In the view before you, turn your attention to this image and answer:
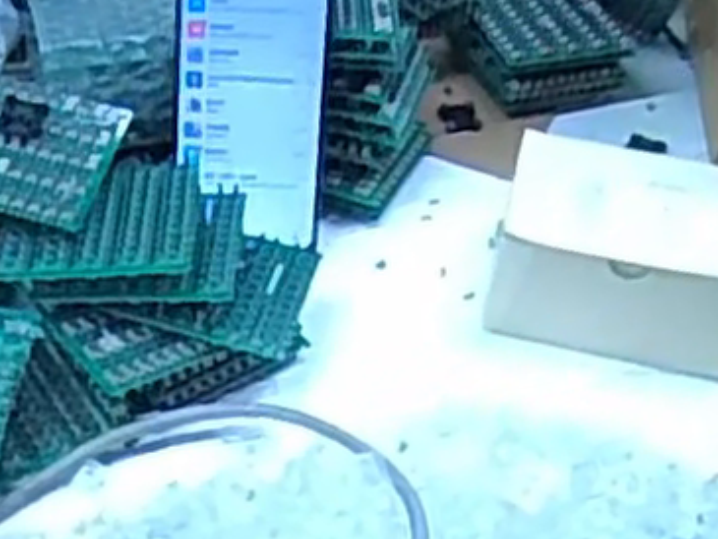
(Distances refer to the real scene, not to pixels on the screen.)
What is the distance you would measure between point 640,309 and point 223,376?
0.643 feet

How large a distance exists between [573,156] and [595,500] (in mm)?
198

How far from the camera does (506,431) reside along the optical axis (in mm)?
582

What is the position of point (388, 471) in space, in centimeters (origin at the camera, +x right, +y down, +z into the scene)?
(1.2, 8.2, 56.1)

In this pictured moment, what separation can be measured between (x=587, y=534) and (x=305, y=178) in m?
0.238

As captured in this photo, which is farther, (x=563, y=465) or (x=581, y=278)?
(x=581, y=278)

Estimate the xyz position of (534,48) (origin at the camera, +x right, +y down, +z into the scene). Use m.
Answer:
(0.101, -0.128, 0.801)

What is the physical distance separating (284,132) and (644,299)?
0.627 ft

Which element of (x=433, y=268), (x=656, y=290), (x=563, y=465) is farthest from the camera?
(x=433, y=268)

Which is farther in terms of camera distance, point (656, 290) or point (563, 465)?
point (656, 290)

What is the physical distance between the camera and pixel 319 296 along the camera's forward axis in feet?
2.260

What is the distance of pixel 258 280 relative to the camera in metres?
0.632

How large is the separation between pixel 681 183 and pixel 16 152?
0.318 m

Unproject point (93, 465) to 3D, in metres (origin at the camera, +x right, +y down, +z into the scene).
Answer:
(-0.116, 0.085, 0.591)

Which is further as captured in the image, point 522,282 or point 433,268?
point 433,268

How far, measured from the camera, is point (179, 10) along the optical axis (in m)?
0.665

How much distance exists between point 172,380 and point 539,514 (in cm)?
17.3

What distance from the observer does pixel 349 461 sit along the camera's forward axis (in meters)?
0.566

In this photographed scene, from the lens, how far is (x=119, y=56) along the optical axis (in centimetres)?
67.1

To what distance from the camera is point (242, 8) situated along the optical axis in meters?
0.662

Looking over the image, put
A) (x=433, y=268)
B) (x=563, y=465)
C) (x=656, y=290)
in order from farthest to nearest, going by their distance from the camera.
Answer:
1. (x=433, y=268)
2. (x=656, y=290)
3. (x=563, y=465)

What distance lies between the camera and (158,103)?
2.214 ft

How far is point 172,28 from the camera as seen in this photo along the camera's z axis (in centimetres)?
67.6
